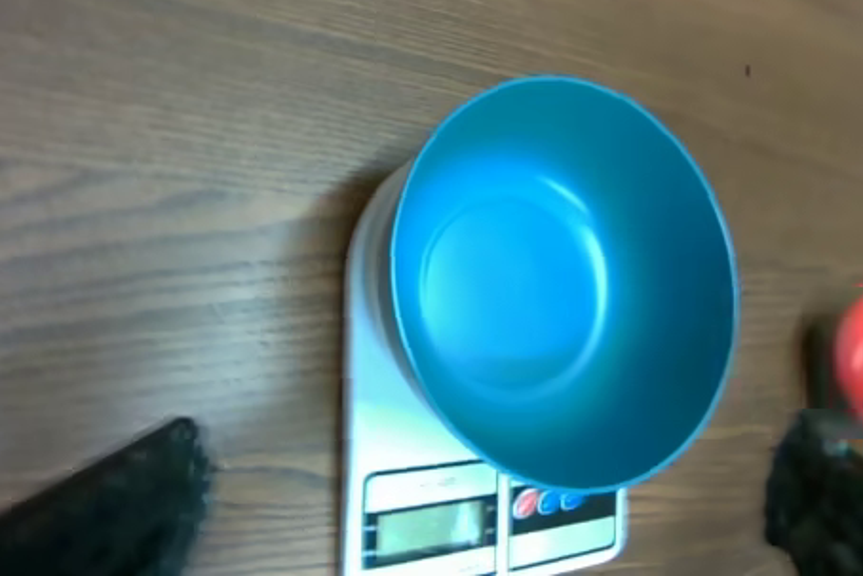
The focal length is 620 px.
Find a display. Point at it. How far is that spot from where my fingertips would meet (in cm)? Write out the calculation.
Where the fingertips would meet: at (494, 453), depth ~ 9.5 cm
Display: at (445, 527), depth ~ 28.4 cm
Ahead = object depth - fingertip depth = 28.4 - 9.5 = 18.9 cm
Right of the fingertips ~ -2.5 cm
Down from the fingertips ~ 10.1 cm
Total distance = sqrt(ahead**2 + right**2 + down**2) = sqrt(18.9**2 + (-2.5)**2 + 10.1**2) = 21.6 cm
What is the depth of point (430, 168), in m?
0.252
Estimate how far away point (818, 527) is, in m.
0.083
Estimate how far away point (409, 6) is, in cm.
35.2
